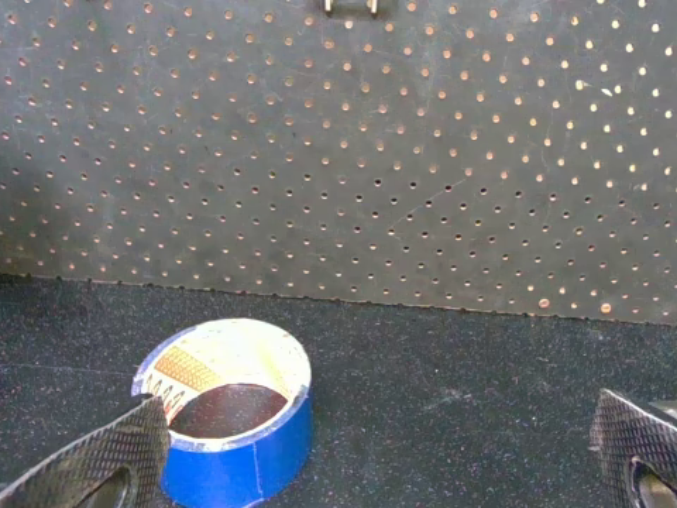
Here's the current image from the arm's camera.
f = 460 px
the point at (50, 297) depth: 0.384 m
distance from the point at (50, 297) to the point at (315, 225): 0.218 m
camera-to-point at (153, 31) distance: 0.311 m
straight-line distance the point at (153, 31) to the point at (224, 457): 0.265 m
